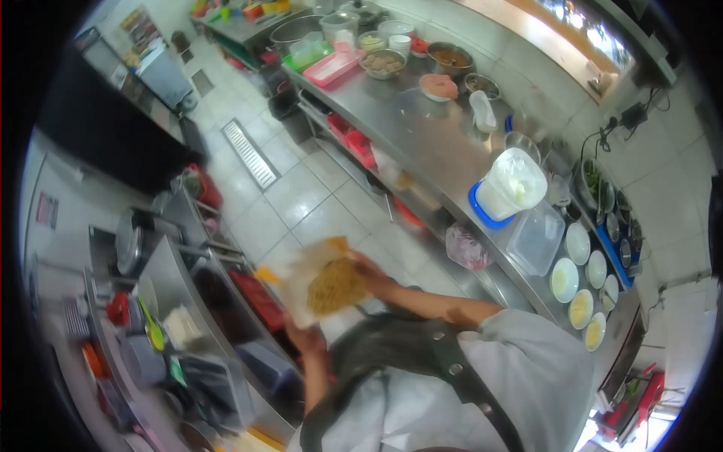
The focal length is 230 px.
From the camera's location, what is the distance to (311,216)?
1.70 m

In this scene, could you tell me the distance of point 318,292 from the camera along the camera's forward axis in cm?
54.7

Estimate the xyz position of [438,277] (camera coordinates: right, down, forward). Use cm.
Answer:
(41.3, 31.2, 143.2)

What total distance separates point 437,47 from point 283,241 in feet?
5.37

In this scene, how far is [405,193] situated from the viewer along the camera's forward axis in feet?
3.48

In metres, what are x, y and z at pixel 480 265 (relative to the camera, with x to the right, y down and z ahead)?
(0.464, 0.162, 0.926)

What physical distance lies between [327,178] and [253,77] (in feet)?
4.02

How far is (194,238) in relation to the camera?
105.3cm

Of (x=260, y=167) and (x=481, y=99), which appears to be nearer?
(x=481, y=99)

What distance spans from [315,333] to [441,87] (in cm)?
93.4

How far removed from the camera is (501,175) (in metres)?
0.53

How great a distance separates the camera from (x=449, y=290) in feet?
4.45

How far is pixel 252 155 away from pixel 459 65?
72.99 inches

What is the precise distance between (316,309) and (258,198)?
59.40 inches

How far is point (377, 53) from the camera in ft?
2.83

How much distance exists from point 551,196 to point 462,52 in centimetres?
73.0

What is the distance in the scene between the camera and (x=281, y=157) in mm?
1789

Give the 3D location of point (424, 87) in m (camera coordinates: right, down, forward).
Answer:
(0.195, -0.555, 0.775)

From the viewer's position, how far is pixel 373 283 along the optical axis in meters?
0.51
